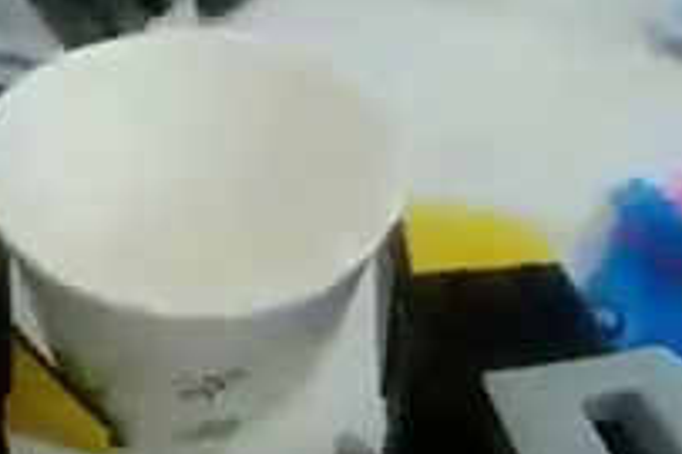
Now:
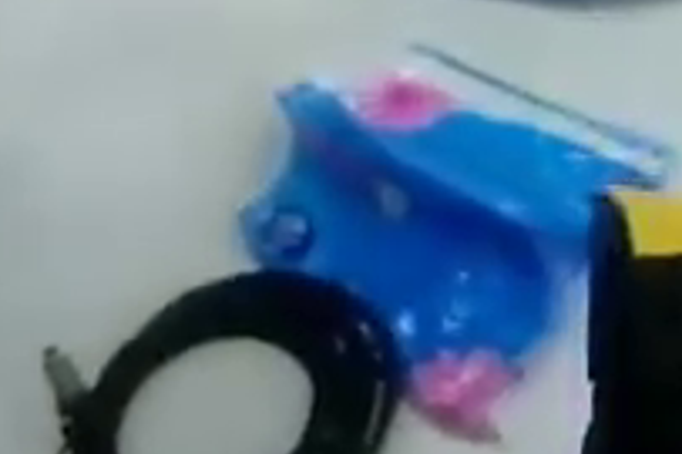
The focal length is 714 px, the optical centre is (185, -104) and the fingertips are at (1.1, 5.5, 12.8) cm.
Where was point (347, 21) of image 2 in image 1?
[653, 109]
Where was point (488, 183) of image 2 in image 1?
out of view
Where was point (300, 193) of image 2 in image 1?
[614, 287]
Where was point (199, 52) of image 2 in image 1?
[505, 136]
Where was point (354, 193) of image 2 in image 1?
[669, 288]
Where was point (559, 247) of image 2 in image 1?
out of view
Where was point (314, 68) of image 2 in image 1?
[634, 161]
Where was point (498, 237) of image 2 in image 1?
out of view
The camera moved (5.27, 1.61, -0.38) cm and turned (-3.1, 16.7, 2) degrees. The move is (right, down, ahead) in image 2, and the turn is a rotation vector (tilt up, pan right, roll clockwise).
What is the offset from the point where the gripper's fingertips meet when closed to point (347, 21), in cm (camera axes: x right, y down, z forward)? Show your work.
Match in image 1: (653, 109)
Lens distortion: too large to triangulate
Estimated depth ≈ 31.1 cm
Right of the camera ≈ 7.3 cm
Down from the camera ≈ 5.6 cm
Offset = (right, down, depth) - fingertips = (7.3, 5.6, 31.1) - (1.1, 5.5, 12.8) = (6.2, 0.1, 18.3) cm
Between the fingers? no
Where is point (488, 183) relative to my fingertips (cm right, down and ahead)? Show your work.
Match in image 1: out of view, so can't triangulate
Estimated depth ≈ 18.4 cm
Right of the camera ≈ 8.9 cm
Down from the camera ≈ 8.4 cm
Offset = (right, down, depth) - fingertips = (8.9, 8.4, 18.4) - (1.1, 5.5, 12.8) = (7.8, 2.9, 5.6) cm
Between the fingers? no
